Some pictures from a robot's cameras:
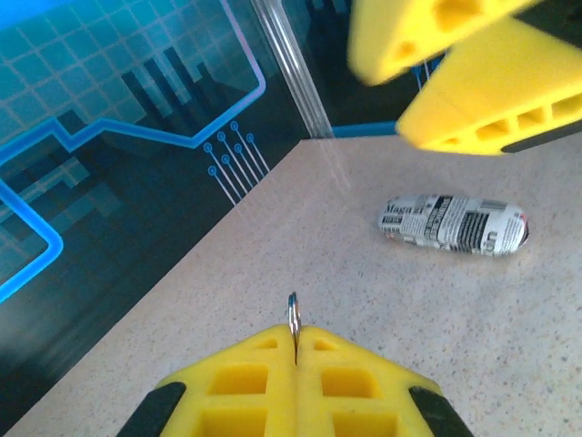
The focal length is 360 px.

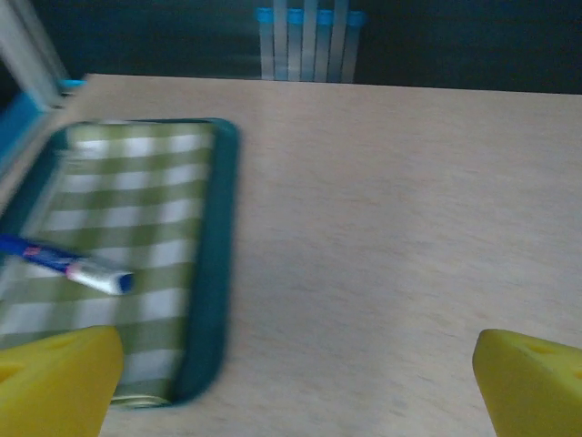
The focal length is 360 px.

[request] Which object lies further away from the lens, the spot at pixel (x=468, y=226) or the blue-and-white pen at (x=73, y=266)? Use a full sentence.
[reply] Of the spot at pixel (x=468, y=226) and the blue-and-white pen at (x=73, y=266), the one with the larger depth is the spot at pixel (x=468, y=226).
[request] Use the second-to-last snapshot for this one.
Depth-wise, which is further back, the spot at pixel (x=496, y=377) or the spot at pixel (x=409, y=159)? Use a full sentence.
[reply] Between the spot at pixel (x=496, y=377) and the spot at pixel (x=409, y=159), the more distant from the lens is the spot at pixel (x=409, y=159).
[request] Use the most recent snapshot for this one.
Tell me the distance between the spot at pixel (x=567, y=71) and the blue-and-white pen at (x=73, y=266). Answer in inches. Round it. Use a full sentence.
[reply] In the real scene, the spot at pixel (x=567, y=71) and the blue-and-white pen at (x=73, y=266) are separated by 24 inches, point to point.
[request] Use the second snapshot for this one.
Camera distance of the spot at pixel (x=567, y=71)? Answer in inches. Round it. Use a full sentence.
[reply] Seen from the camera, the spot at pixel (x=567, y=71) lies at a depth of 18 inches.
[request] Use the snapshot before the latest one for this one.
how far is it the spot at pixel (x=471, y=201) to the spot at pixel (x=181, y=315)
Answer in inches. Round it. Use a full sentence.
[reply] The 3D distance between the spot at pixel (x=471, y=201) and the spot at pixel (x=181, y=315) comes to 16 inches.
